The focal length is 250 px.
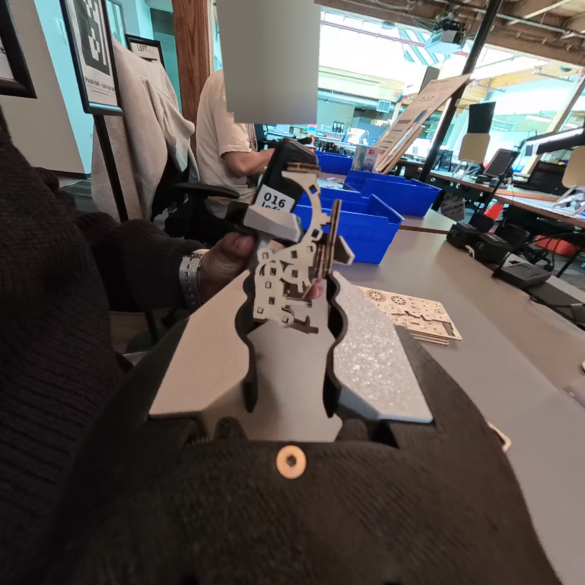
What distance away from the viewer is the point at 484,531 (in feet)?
0.135

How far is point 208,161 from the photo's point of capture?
3.618ft

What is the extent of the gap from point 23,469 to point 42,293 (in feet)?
0.345

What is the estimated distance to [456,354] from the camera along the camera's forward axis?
32.2 centimetres

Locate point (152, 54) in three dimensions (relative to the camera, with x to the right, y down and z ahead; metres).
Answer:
(-0.713, -1.208, 1.247)

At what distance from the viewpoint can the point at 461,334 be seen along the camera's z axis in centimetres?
36.1

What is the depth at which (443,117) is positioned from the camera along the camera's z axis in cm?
135.7

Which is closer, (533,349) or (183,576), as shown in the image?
(183,576)

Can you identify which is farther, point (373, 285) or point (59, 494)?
point (373, 285)

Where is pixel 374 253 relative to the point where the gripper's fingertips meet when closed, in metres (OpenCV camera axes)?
(0.170, -0.065, 0.355)

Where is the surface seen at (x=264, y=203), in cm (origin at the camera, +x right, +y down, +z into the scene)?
(-3.0, -9.6, 26.5)

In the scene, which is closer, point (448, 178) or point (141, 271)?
point (141, 271)

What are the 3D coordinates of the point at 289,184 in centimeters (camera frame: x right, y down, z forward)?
(-0.3, -11.3, 25.8)

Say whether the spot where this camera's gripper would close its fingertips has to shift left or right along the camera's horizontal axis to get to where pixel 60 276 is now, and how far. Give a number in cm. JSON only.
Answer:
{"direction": "left", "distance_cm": 17.5}

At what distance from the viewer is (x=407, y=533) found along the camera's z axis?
4.1 cm

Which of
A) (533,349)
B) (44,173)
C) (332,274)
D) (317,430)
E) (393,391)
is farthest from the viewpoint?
(533,349)

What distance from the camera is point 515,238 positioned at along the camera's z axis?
60.4cm

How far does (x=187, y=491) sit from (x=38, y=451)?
0.160 m

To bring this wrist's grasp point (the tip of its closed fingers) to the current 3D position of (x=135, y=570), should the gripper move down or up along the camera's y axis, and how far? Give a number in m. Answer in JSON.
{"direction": "down", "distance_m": 0.057}

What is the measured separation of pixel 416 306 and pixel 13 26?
82.2 cm

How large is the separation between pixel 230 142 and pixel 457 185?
2.404 m

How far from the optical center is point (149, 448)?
5.6 cm

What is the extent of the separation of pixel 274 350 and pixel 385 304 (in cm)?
19.5

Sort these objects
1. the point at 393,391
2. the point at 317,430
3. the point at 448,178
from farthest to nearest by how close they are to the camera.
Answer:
the point at 448,178 → the point at 317,430 → the point at 393,391

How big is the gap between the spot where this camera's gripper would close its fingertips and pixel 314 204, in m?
0.041

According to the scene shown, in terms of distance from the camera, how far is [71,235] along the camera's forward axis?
0.200 m

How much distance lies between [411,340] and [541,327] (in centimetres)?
49.1
